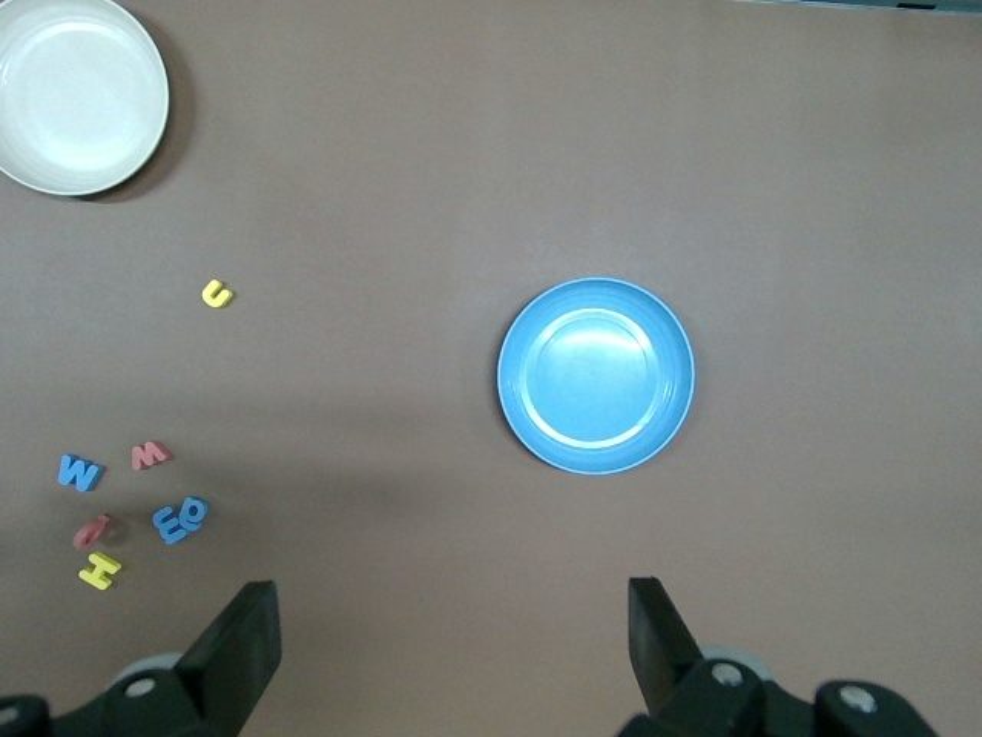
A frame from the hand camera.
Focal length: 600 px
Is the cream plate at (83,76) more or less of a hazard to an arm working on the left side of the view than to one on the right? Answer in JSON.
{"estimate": "more"}
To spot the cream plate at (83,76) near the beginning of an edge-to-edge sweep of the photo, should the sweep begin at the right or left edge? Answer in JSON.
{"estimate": "left"}
